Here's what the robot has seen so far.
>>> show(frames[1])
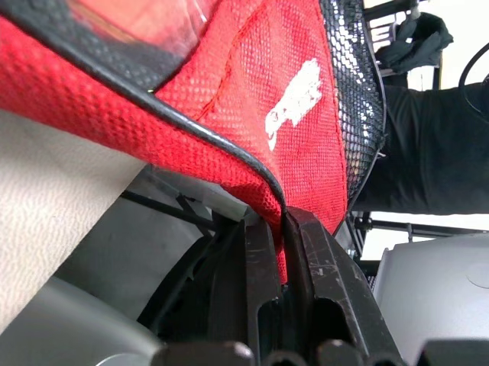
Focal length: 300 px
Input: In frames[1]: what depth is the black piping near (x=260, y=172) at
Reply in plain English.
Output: 74 mm or so.
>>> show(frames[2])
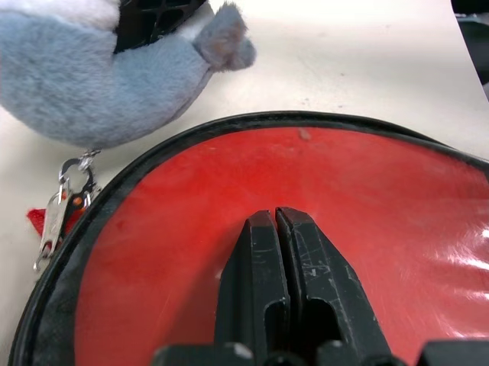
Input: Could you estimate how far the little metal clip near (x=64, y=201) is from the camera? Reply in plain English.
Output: Looks like 119 mm.
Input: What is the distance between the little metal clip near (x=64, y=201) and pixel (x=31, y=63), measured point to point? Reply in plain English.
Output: roughly 55 mm
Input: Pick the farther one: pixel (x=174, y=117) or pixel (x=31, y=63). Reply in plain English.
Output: I'd go with pixel (x=174, y=117).
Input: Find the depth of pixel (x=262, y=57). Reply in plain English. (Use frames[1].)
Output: Close to 102 mm.
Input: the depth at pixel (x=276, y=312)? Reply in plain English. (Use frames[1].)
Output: Its depth is about 64 mm.
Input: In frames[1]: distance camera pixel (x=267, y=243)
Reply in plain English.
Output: Looks like 74 mm.
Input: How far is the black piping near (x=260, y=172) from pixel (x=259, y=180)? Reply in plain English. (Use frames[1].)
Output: It comes to 3 mm.
